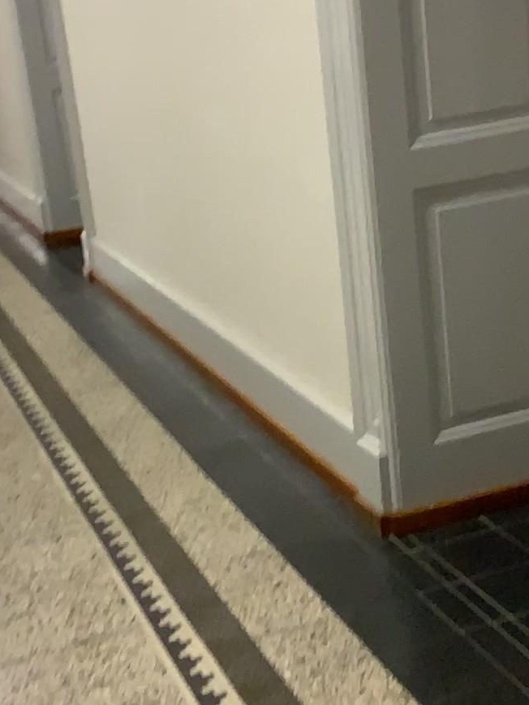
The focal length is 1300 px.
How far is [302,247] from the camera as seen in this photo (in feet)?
11.7

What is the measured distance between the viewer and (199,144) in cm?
430

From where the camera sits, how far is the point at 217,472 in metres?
3.78

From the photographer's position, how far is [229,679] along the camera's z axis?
269 cm

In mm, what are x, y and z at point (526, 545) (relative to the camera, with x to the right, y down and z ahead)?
(636, 467, 3142)

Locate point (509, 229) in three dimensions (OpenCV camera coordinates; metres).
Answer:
(0.60, -0.30, 3.18)

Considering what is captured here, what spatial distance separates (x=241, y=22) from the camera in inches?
145

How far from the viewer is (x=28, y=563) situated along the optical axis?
3343 millimetres

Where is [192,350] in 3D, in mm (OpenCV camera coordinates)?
(-263, -7, 4770)

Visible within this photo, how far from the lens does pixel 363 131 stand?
9.73 feet

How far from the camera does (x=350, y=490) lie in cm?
344

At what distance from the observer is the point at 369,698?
2570mm
